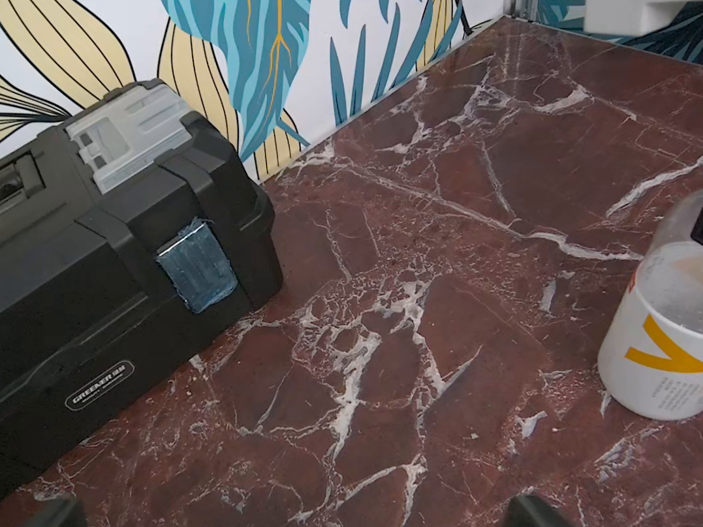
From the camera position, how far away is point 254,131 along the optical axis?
0.571m

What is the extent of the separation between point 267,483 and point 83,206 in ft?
0.808

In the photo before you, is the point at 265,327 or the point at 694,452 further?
the point at 265,327

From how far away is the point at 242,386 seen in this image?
399 millimetres

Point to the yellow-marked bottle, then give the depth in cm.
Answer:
[684, 338], 27.2 cm

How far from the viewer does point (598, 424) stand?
13.55 inches

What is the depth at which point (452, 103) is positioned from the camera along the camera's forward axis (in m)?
0.608

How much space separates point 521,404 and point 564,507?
2.71 inches

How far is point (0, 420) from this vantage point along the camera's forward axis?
11.72 inches

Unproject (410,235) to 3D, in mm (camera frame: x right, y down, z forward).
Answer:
(60, -27, 479)

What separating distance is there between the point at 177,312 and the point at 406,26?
1.688 feet

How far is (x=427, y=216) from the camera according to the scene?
1.615 ft

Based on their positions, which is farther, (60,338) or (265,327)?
(265,327)

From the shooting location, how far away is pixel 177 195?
1.040 ft

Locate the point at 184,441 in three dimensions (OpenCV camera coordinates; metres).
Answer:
(-0.150, 0.149, 0.374)

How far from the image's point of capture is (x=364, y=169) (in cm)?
55.7

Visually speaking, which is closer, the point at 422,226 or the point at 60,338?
the point at 60,338

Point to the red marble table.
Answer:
(413, 217)

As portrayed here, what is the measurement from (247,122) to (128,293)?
0.306 metres
